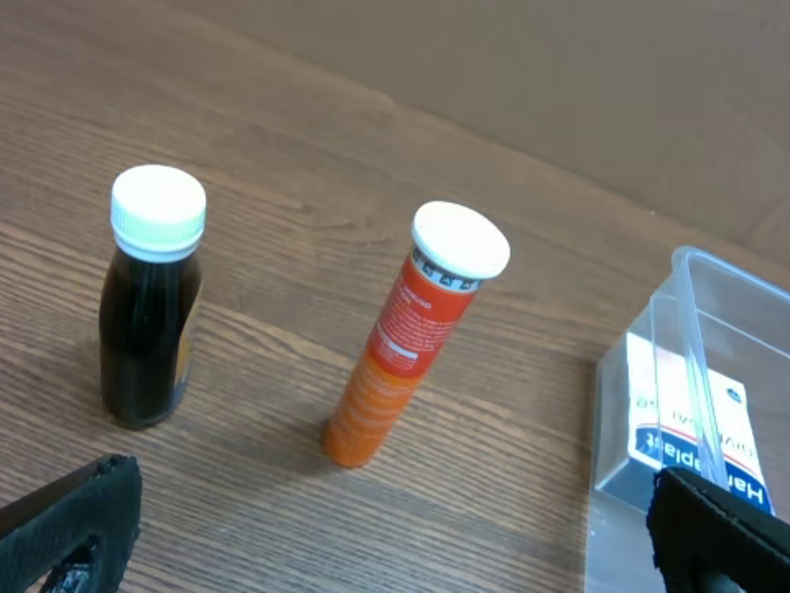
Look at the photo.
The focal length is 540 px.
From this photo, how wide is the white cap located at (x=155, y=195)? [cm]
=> Approximately 2.8 centimetres
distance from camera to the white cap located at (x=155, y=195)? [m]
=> Approximately 0.174 metres
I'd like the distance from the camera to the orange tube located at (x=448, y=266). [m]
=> Approximately 0.161 metres
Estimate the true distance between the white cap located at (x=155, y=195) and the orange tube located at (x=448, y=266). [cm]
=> Approximately 9.8 centimetres
